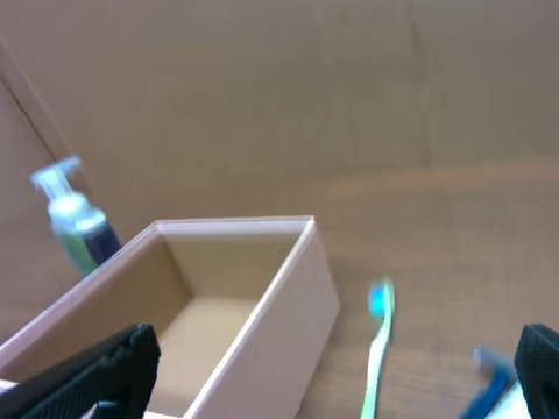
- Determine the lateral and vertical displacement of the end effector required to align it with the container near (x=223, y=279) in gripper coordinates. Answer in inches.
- left by 4.7 inches, down by 6.6 inches
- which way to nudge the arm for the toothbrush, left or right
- right
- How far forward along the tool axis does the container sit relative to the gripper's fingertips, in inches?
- 10.4 inches
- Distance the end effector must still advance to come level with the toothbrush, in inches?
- 9.5 inches
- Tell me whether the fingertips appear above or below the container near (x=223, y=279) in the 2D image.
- below
